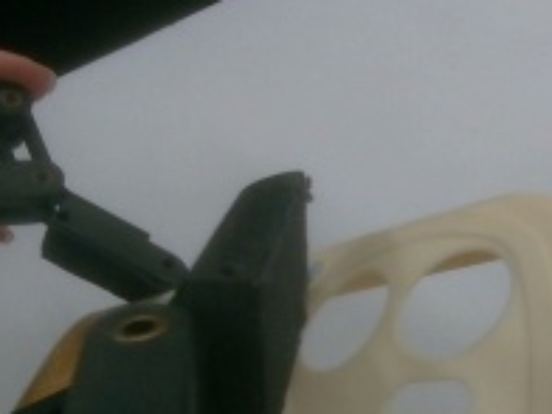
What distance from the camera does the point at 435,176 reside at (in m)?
0.271

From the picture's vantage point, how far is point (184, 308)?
7.3 cm

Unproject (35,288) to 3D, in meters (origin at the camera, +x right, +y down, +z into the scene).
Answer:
(-0.107, 0.037, 0.304)

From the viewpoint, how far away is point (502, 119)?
285mm

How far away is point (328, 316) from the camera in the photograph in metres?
0.234

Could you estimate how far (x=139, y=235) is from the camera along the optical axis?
6.51 inches

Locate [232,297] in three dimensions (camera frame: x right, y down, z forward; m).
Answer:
(-0.005, 0.010, 0.072)

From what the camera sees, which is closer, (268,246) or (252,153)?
(268,246)

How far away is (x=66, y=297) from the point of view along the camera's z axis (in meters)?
0.294

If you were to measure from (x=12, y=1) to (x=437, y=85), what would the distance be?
713mm

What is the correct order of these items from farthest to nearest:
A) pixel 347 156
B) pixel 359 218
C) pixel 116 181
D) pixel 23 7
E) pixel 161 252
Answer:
1. pixel 23 7
2. pixel 116 181
3. pixel 347 156
4. pixel 359 218
5. pixel 161 252

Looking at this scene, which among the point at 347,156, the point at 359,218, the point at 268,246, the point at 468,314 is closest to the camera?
the point at 268,246

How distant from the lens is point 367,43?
379 mm

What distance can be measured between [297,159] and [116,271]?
16.0cm

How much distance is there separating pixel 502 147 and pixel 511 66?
71 millimetres

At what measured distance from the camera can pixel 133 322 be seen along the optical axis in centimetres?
7.2

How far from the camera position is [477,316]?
211 millimetres

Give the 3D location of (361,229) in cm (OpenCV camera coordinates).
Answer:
(3.8, 1.0, 26.2)

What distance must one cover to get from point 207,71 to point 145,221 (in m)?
0.138

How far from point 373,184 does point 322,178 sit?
0.027 m

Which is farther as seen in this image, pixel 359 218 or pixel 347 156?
pixel 347 156

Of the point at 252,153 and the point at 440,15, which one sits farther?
the point at 440,15
